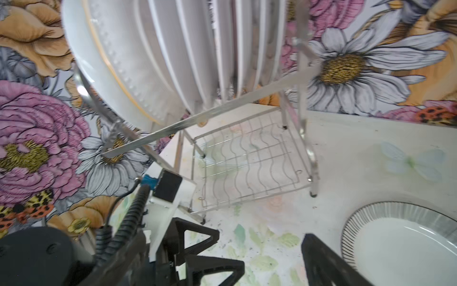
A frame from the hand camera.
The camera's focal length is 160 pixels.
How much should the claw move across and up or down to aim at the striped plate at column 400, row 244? 33.4 centimetres right, 19.8 centimetres down
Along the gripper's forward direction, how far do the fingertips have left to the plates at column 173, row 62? roughly 13.4 centimetres
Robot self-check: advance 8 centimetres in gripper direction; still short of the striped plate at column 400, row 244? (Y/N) Y
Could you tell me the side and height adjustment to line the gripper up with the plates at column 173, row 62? 5.8 centimetres left, 8.9 centimetres up
